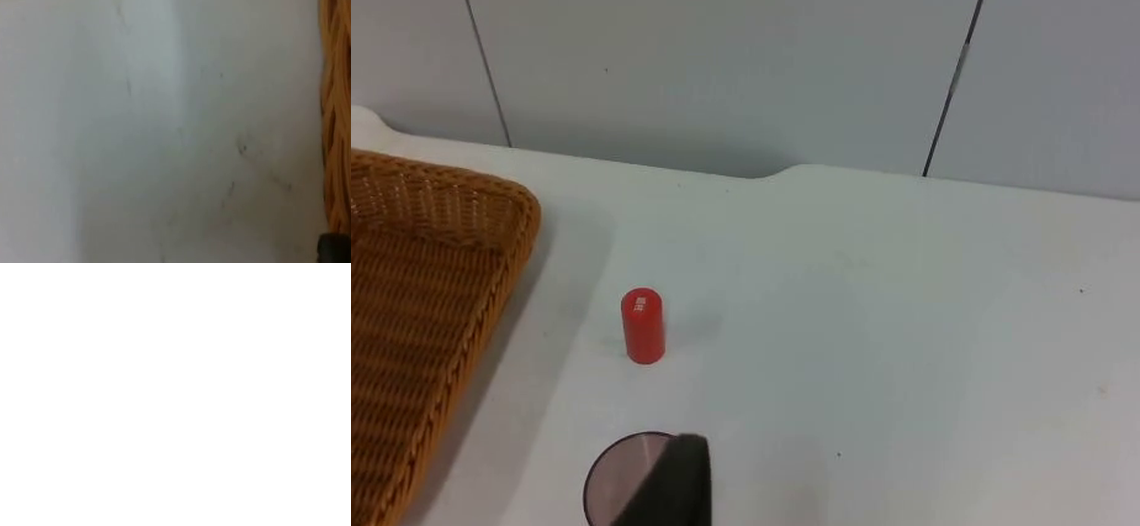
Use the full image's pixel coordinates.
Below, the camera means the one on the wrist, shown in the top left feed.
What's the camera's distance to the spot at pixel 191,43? The spot at pixel 191,43 appears at a camera distance of 11.9 cm.
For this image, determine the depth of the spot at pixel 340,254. The spot at pixel 340,254 sits 10.5 cm from the camera.
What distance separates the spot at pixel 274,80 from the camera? The spot at pixel 274,80 lies at roughly 12.4 cm from the camera.
